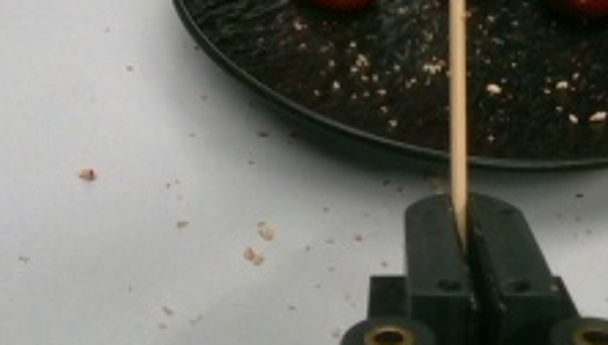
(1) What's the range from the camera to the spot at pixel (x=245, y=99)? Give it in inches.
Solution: About 7.8 inches from the camera.
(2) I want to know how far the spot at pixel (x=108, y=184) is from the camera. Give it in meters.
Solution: About 0.174 meters from the camera.
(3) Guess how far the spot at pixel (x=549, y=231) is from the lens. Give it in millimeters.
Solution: Approximately 161 millimeters.
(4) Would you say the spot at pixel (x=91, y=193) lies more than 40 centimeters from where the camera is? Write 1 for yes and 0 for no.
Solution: 0
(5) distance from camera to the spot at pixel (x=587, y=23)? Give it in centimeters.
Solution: Estimated at 21.6 centimeters.
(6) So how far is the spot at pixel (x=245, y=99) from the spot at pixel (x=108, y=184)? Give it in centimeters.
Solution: The distance is about 5.0 centimeters.
